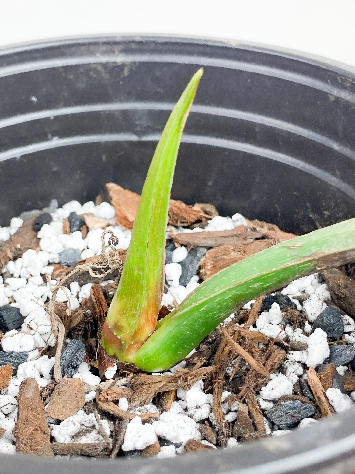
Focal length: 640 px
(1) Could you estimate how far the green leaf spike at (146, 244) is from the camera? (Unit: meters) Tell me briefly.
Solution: Close to 0.189 m.
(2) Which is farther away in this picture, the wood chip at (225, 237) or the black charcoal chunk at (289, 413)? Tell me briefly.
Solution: The more distant is the wood chip.
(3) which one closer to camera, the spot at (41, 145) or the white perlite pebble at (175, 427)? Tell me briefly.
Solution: The white perlite pebble at (175, 427) is in front.
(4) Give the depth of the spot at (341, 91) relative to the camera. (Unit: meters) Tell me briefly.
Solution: 0.246 m.
